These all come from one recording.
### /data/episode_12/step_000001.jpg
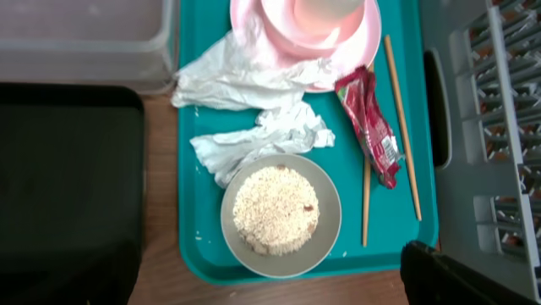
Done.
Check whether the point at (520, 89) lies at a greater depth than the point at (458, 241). no
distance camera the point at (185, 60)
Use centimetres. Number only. 30.4
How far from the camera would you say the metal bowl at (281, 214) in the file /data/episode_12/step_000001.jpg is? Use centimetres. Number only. 29.9
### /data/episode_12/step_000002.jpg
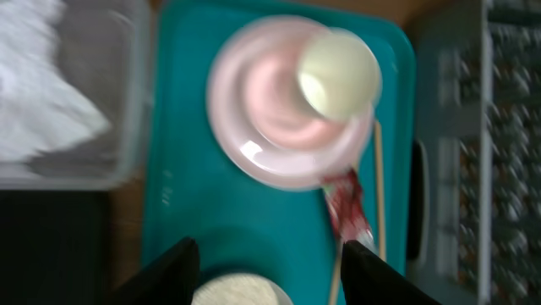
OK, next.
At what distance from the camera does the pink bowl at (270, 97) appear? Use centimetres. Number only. 31.4
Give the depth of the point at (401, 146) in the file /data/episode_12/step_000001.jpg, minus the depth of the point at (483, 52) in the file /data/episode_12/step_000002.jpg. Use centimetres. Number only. 8.6
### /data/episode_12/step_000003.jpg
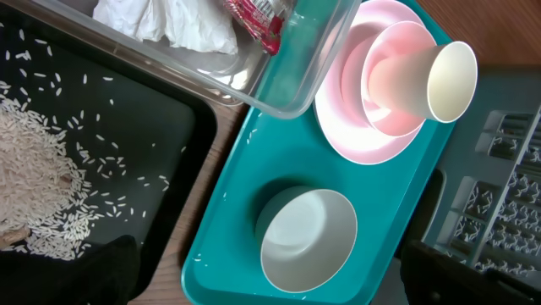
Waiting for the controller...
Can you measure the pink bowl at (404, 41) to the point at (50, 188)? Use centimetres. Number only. 37.2
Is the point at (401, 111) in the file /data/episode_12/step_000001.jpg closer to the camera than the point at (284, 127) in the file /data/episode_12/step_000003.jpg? no
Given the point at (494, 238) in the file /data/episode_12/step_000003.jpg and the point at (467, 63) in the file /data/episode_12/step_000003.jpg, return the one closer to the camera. point at (467, 63) in the file /data/episode_12/step_000003.jpg
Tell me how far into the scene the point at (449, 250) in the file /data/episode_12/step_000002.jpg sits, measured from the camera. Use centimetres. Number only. 29.9
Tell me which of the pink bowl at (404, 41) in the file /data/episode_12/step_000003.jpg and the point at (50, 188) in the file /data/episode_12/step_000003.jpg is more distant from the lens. pink bowl at (404, 41) in the file /data/episode_12/step_000003.jpg
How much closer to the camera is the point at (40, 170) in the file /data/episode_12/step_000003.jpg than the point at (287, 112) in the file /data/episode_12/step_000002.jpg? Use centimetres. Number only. 10.0
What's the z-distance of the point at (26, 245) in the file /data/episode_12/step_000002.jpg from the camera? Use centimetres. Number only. 26.4
